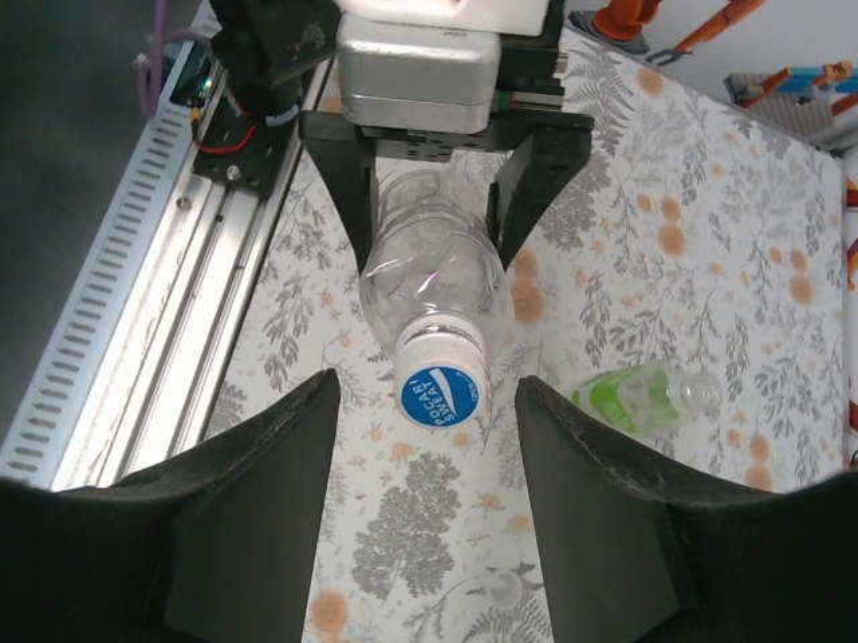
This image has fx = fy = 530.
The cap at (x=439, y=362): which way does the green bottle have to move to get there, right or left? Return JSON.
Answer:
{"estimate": "left"}
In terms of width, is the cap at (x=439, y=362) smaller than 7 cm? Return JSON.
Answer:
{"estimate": true}
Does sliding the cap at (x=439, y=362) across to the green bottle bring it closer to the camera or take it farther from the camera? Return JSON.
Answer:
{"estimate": "farther"}
